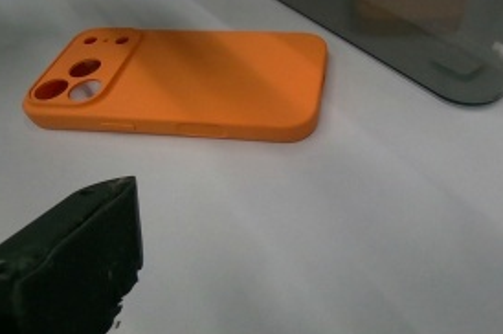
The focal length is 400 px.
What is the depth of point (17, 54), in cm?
25.8
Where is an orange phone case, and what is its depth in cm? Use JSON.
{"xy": [197, 83], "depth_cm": 20.1}
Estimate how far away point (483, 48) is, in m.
0.172
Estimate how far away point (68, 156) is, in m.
0.192
